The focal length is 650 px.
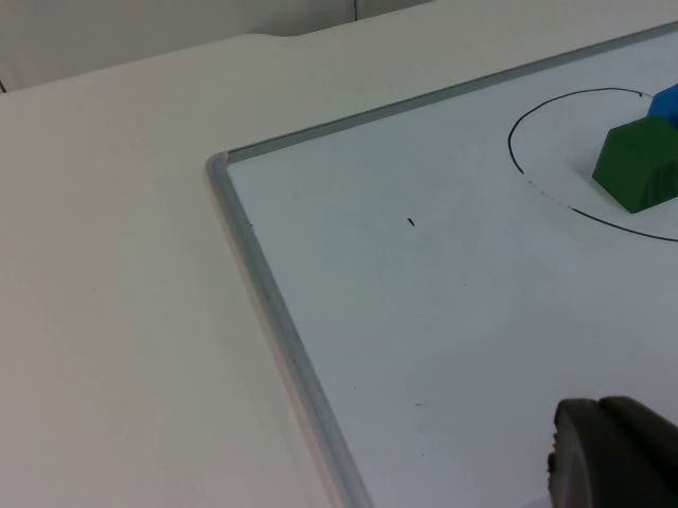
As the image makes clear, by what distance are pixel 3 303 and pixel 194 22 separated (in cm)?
38.1

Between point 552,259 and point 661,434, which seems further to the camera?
point 552,259

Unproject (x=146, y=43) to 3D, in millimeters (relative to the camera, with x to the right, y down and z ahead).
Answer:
(-213, -241, 711)

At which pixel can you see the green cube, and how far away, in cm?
(642, 164), 48.7 cm

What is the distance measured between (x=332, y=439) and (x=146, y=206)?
0.883ft

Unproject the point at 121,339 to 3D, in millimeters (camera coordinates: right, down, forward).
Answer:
(-157, 52, 462)

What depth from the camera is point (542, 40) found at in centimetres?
69.8

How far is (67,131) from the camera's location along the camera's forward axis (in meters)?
0.625

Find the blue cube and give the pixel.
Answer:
(667, 102)

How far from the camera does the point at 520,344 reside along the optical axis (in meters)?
0.443

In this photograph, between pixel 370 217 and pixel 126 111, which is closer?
pixel 370 217

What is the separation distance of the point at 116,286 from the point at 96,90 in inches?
10.79

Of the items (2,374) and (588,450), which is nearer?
(588,450)

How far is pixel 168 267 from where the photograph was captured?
19.90 inches

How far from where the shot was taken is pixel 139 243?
1.716ft

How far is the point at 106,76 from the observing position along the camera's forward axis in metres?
0.685

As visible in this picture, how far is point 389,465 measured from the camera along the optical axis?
39.1 centimetres

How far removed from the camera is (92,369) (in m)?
0.446

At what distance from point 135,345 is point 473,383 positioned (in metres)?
0.234
